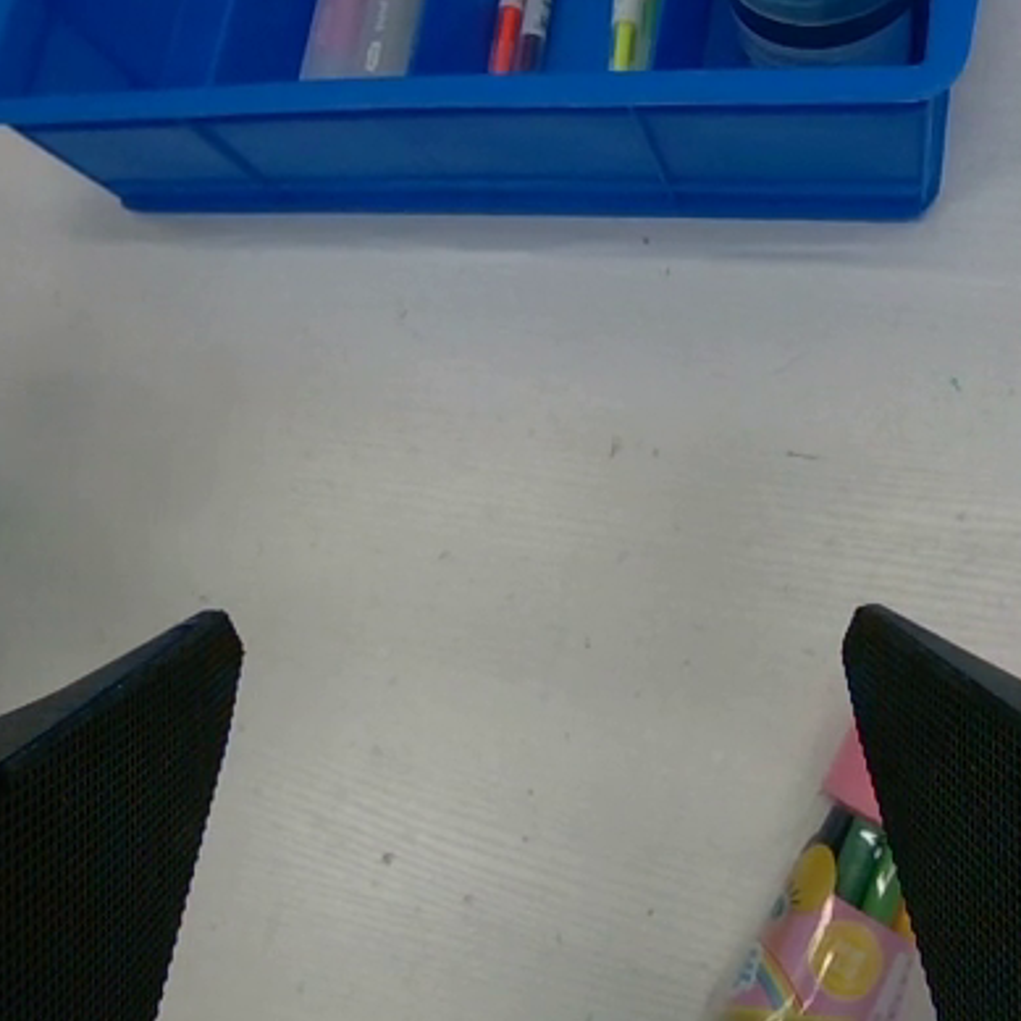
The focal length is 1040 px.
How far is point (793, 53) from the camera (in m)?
0.317
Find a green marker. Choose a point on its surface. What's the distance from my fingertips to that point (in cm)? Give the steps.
Where the fingertips would meet: pixel (541, 610), depth ~ 14.9 cm
Green marker: pixel (859, 851), depth ~ 26.9 cm
Forward = object depth - fingertip depth = 26.9 - 14.9 = 12.0 cm
Right of the fingertips ~ 8.2 cm
Down from the fingertips ~ 7.8 cm
Distance = sqrt(forward**2 + right**2 + down**2) = sqrt(12.0**2 + 8.2**2 + 7.8**2) = 16.5 cm
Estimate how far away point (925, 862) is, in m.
0.118
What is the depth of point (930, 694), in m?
0.115
